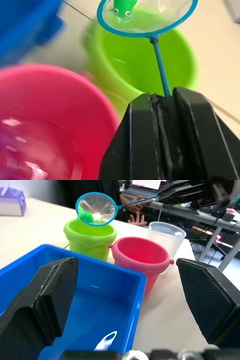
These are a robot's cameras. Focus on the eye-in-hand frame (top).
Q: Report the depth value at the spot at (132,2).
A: About 21.1 centimetres.
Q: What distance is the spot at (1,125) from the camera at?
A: About 22.7 centimetres.
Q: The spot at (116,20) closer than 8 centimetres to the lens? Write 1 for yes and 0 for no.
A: 0
